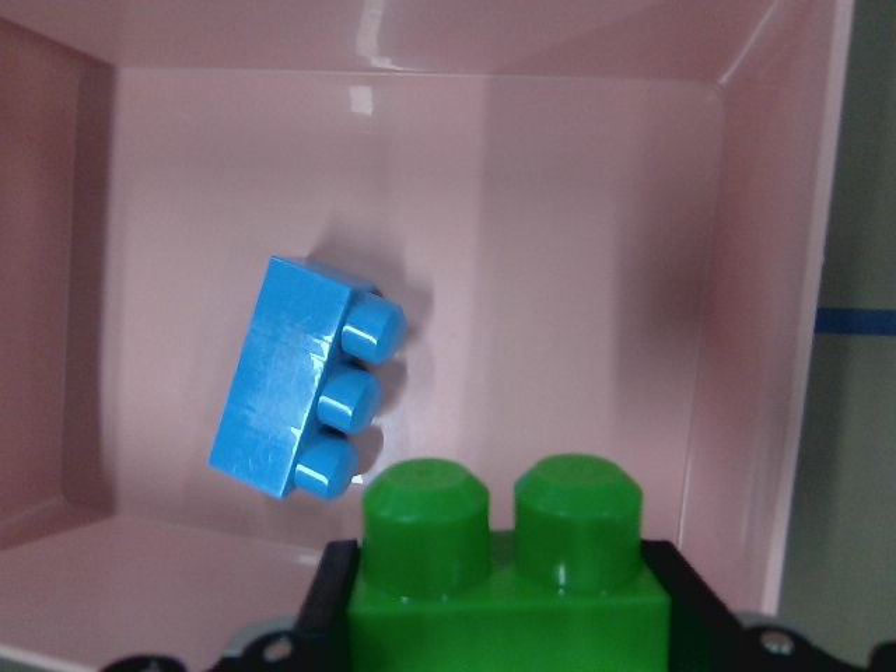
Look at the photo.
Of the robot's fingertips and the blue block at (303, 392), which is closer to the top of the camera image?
The blue block at (303, 392)

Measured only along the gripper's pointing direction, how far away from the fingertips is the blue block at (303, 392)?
Roughly 10.8 centimeters

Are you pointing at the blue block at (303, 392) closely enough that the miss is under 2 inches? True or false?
False

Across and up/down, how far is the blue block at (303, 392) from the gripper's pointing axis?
7.2 centimeters to the left, 2.3 centimeters up

